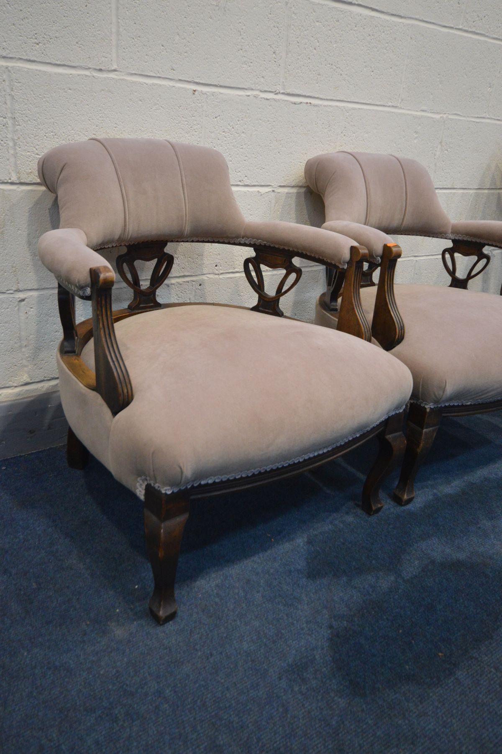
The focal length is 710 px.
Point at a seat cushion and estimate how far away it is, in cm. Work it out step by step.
Pixel: (237, 395)
Endpoints: (71, 413), (409, 374)
Apparent size = √((409 − 71)² + (413 − 374)²) = 340 px
Physical size ≈ 55.9 cm
Depth = focal length × physical size ÷ apparent size = 710 × 55.9 ÷ 340 = 116.7 cm
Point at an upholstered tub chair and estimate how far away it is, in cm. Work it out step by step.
Pixel: (201, 354)
Endpoints: (80, 143), (367, 512)
Apparent size = √((367 − 80)² + (512 − 143)²) = 467 px
Physical size ≈ 81.4 cm
Depth = focal length × physical size ÷ apparent size = 710 × 81.4 ÷ 467 = 123.8 cm
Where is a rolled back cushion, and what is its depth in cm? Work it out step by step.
Pixel: (141, 190)
Endpoints: (40, 178), (236, 204)
Apparent size = √((236 − 40)² + (204 − 178)²) = 198 px
Physical size ≈ 40.8 cm
Depth = focal length × physical size ÷ apparent size = 710 × 40.8 ÷ 198 = 146.3 cm
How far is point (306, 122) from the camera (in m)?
1.861
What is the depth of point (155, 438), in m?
1.061
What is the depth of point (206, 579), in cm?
132.5
